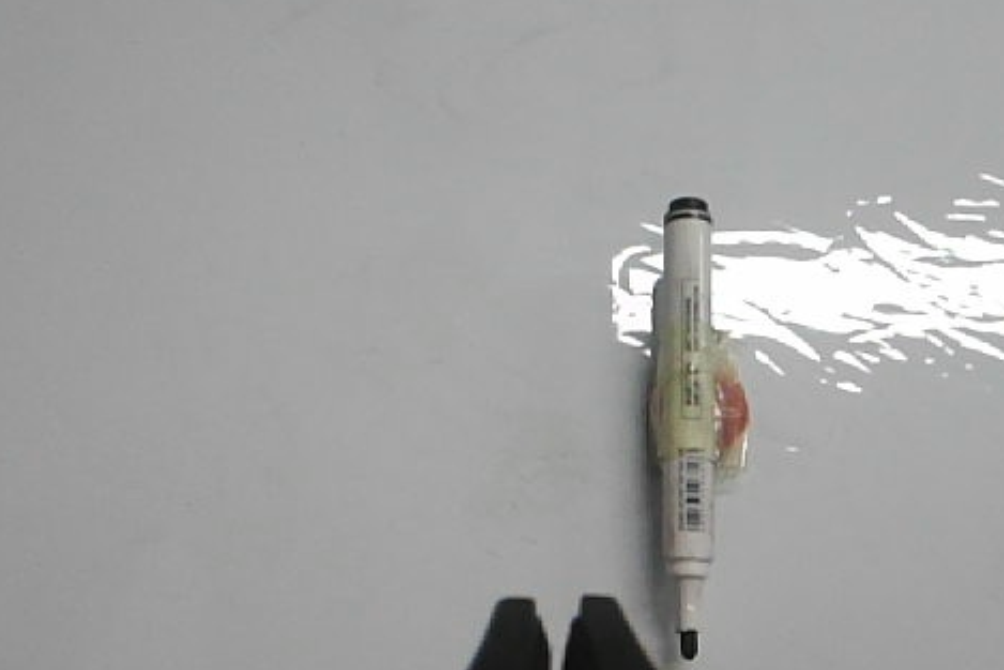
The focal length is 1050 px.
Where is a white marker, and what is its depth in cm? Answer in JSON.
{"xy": [686, 339], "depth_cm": 31.3}
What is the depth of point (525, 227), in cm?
35.7
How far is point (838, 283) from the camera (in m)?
0.351
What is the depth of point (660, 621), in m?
0.306
